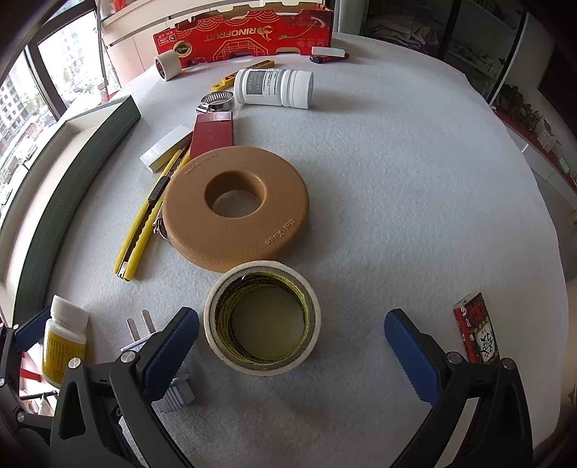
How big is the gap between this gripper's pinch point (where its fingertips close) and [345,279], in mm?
35

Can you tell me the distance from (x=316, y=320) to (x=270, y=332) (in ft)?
0.119

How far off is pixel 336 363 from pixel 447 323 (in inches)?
2.97

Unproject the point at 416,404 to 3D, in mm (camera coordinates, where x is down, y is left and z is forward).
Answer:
(92, -73, 90)

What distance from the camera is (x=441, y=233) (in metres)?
0.133

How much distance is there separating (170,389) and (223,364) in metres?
0.033

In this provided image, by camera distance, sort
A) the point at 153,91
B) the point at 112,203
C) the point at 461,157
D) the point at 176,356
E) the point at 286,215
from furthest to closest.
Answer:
the point at 153,91, the point at 461,157, the point at 112,203, the point at 286,215, the point at 176,356

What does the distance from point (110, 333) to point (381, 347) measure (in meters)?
0.169

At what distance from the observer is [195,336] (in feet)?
0.338

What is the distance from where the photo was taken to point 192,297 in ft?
0.380

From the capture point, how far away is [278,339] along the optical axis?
108mm

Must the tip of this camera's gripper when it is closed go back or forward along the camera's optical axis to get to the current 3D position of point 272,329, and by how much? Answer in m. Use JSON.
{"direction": "back", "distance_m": 0.019}

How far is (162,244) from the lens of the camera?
12.8 cm

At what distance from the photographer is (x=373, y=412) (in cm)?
9.0

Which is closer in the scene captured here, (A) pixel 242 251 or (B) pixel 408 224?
(A) pixel 242 251

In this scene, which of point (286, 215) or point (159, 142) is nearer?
point (286, 215)

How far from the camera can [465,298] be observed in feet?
0.352

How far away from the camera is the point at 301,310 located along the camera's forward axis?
11.4cm

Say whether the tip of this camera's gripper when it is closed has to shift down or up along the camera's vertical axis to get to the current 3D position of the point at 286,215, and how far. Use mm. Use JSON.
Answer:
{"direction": "up", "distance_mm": 53}

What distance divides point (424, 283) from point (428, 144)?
143 mm

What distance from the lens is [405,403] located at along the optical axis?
3.56 inches

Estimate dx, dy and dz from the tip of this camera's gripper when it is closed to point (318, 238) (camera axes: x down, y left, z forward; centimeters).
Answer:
(-4.1, -1.5, 0.1)

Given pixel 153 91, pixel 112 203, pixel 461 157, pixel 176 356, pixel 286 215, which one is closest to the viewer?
pixel 176 356

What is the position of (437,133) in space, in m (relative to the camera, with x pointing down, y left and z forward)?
(-0.123, -0.160, 0.181)

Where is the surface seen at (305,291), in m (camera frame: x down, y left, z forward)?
(0.018, -0.006, 0.089)

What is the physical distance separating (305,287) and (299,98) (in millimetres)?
164

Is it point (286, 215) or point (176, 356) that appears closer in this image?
point (176, 356)
